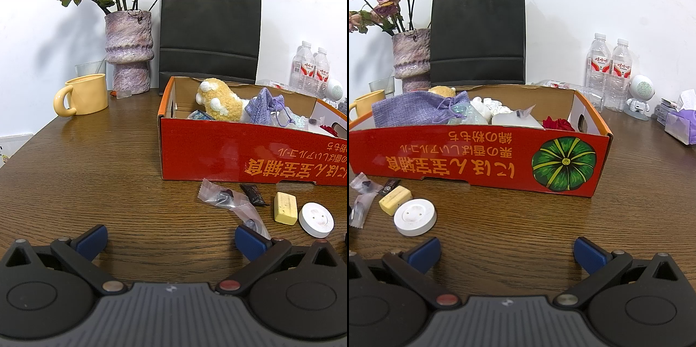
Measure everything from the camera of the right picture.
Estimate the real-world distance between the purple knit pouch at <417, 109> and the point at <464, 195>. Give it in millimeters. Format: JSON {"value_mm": 123}
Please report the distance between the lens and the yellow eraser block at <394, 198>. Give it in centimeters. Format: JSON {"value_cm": 17.1}
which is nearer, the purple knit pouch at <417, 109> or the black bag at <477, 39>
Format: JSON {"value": "purple knit pouch"}
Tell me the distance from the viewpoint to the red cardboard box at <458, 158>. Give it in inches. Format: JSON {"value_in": 7.5}
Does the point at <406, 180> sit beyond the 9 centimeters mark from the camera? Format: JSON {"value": true}
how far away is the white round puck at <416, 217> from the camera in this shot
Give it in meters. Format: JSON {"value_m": 0.159}
